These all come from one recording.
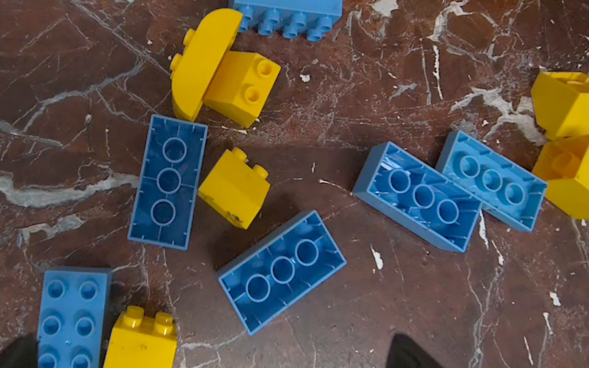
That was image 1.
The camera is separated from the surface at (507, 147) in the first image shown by 29.0cm.
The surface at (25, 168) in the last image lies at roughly 19.2cm from the camera.
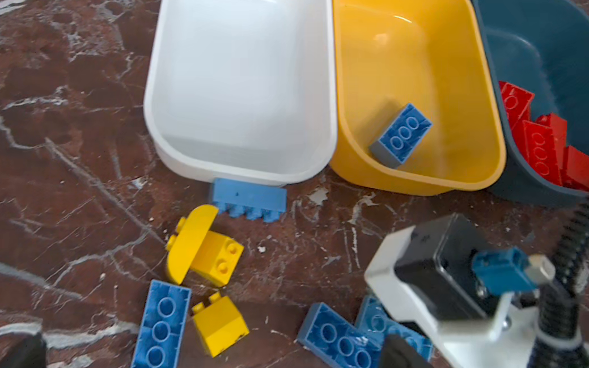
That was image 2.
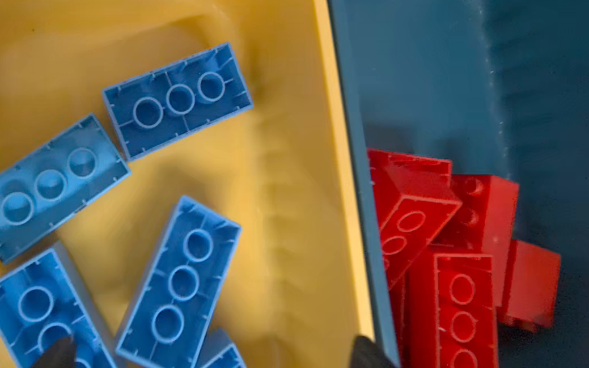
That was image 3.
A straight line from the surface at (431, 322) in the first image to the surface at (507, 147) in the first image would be 11.9cm long.
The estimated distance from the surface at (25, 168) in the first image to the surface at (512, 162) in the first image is 29.5cm.
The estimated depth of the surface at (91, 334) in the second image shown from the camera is 28.0cm.
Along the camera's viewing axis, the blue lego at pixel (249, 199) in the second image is 32.8cm out.
